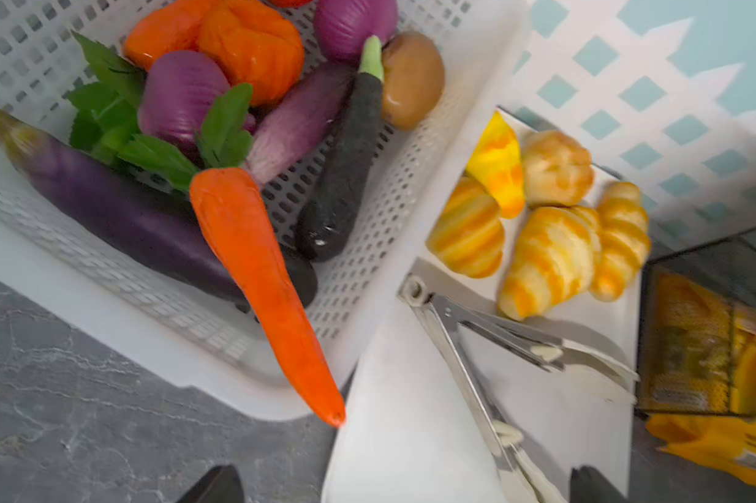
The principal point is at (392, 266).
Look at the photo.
Operator: quick one: x, y, z of the green leaf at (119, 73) from the camera in inches? axes x right, y down, z forward.
Robot: (-7.0, -4.2, 10.1)
Operator: To reach the orange carrot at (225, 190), what x, y, z offset in inches should be added to the fingertip position? Axes are the camera's: x right, y down, z forward.
Robot: (-3.6, -3.3, 4.8)
